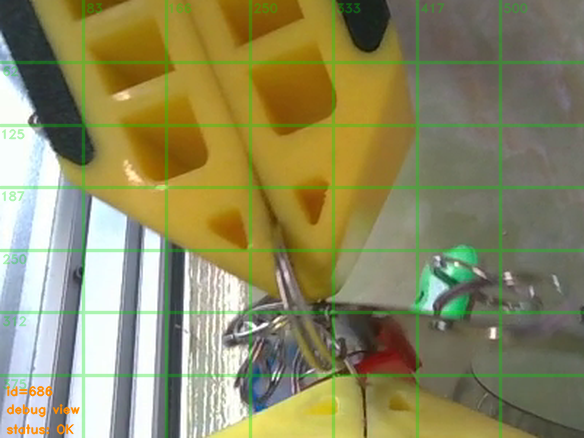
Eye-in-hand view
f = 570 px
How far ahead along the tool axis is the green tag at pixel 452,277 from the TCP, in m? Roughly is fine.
0.13
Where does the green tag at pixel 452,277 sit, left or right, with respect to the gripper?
right
